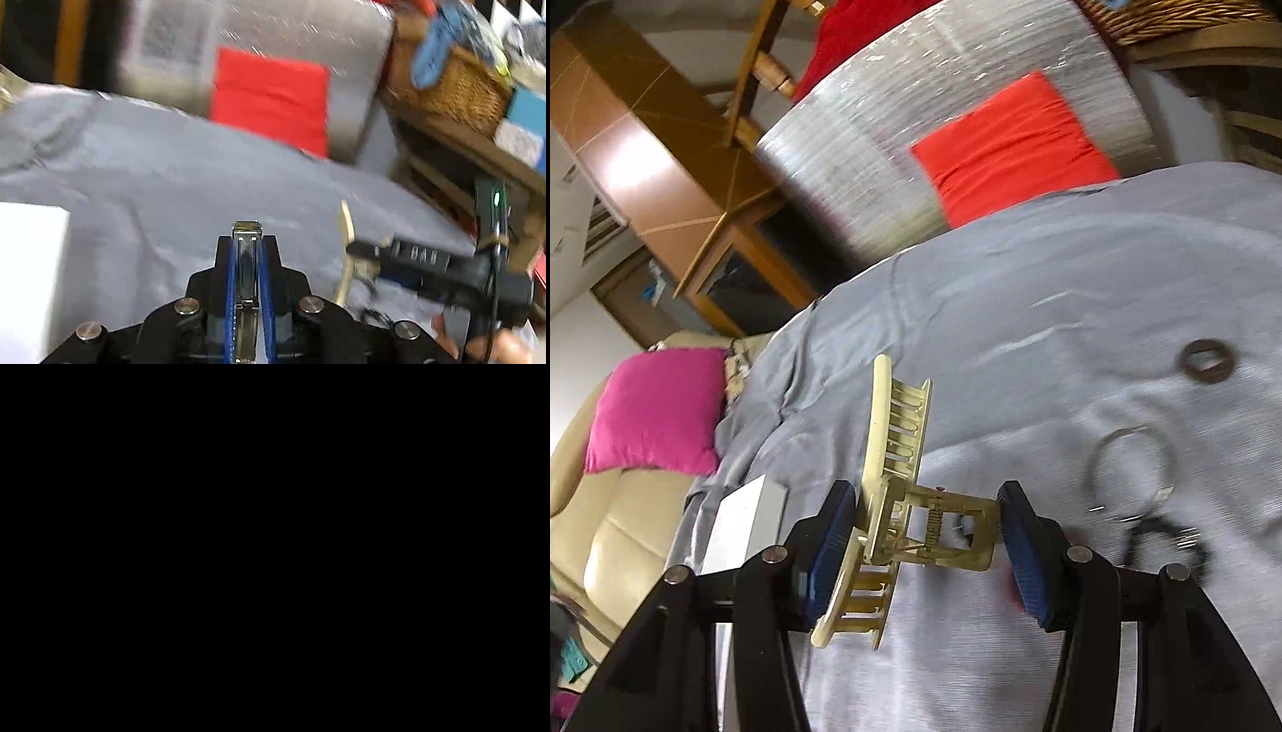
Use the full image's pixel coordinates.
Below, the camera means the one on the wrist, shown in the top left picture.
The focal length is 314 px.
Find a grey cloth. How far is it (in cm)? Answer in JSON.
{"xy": [151, 182], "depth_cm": 59.8}
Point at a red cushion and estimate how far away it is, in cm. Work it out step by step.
Position in the image: (268, 100)
Edges: (213, 92), (327, 112)
Size in pixels = sqrt((327 - 213)^2 + (112 - 92)^2) = 116 px
True size: about 39.5 cm
Distance = focal length * true size / size in pixels = 314 * 39.5 / 116 = 106.9 cm
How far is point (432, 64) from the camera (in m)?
0.726
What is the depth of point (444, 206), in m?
1.104
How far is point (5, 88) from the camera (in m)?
0.598
